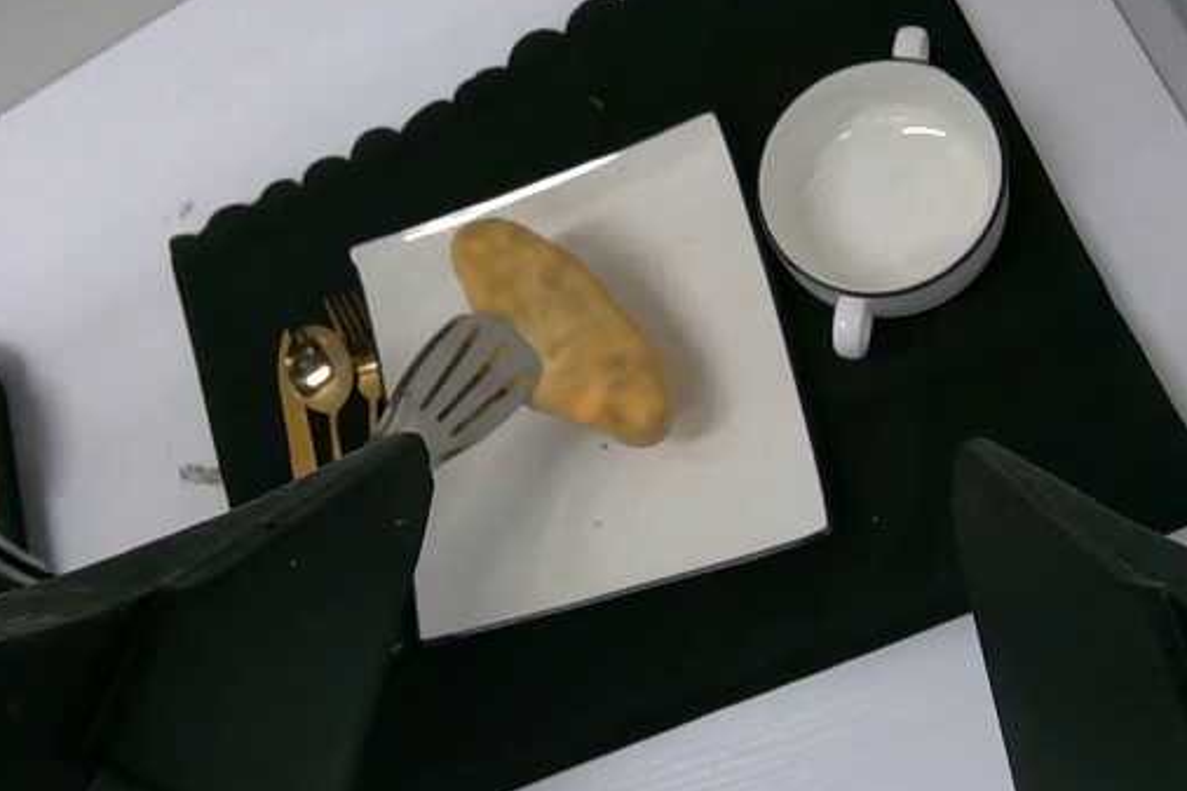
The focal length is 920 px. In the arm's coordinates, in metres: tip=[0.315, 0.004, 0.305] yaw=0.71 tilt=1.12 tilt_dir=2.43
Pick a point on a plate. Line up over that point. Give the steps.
Plate: pixel (552, 517)
Where the gripper would land: (904, 521)
Error right in the picture ~ -0.168 m
Error up in the picture ~ 0.002 m
Picture right, in the arm's axes = (cos(yaw), sin(yaw)) = (cos(0.71), sin(0.71)) = (0.758, 0.652)
Picture up, in the arm's axes = (-sin(yaw), cos(yaw)) = (-0.652, 0.758)
Move = error right * picture right + error up * picture up = -0.168 * (0.758, 0.652) + 0.002 * (-0.652, 0.758) = (-0.129, -0.108) m
Goal = tip + move = (0.315, 0.004) + (-0.129, -0.108) = (0.186, -0.104) m
Distance to move = sqrt((-0.129)**2 + (-0.108)**2) = 0.168 m
Already lined up (within 0.02 m)? 0.168 >= 0.02, so no
